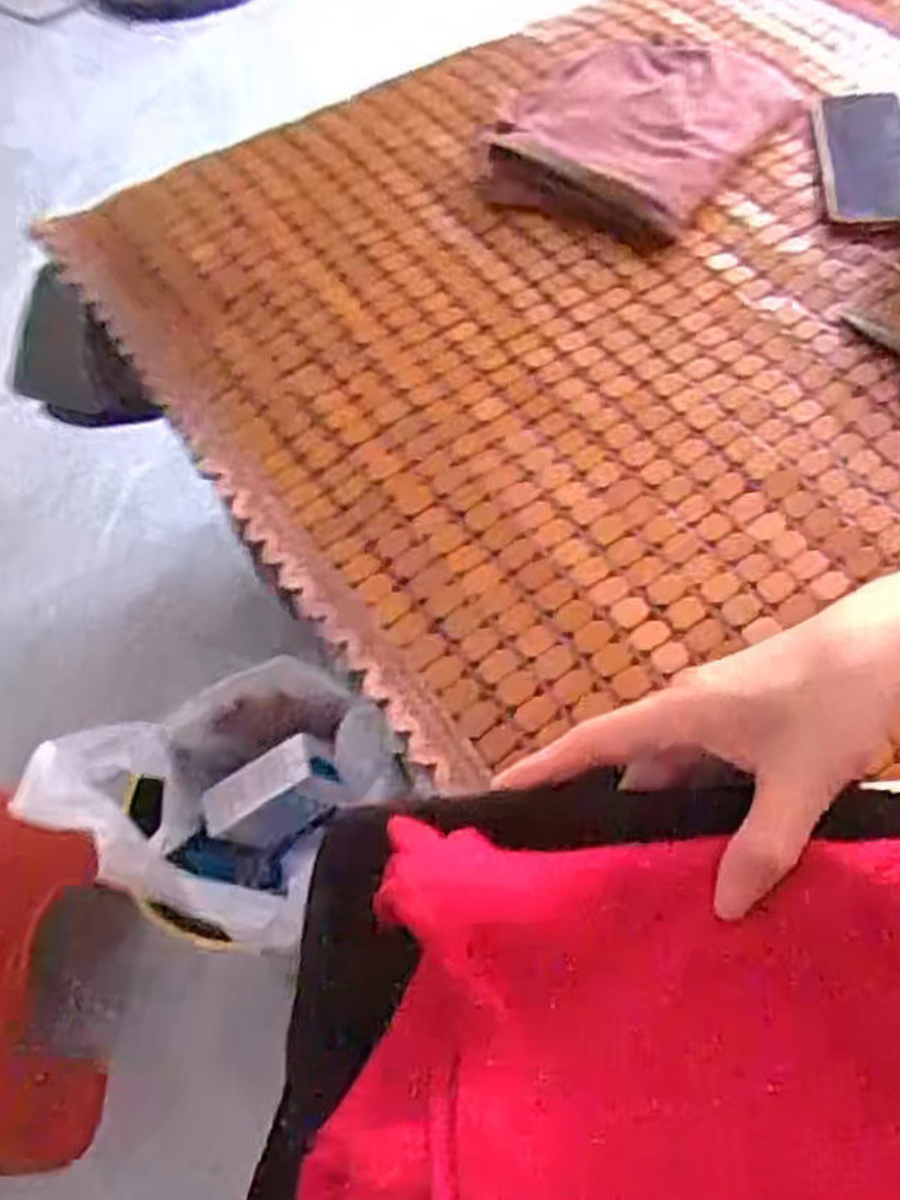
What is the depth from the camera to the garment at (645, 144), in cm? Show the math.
Edges: (497, 114), (799, 114)
Physical span across the view: about 25.4 cm
Span in pixels = 799 - 497 = 302 px
Focal length: about 960 px
Distance from the camera = focal length * physical span / span in pixels = 960 * 25.4 / 302 = 80.7 cm
